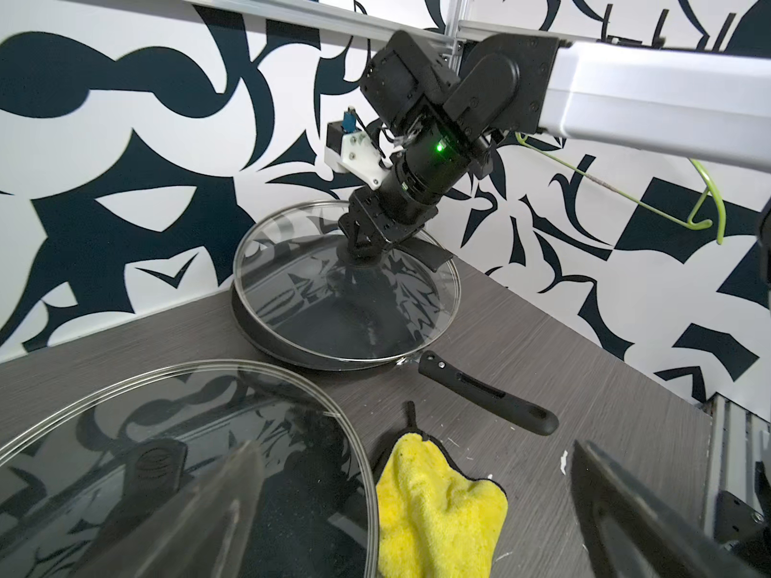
| forward reach from fingertips to the yellow cloth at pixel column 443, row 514 | 122mm |
| the yellow cloth horizontal side vs hand | right |
| required vertical TCP shift to the yellow cloth, wrist frame | 247mm down |
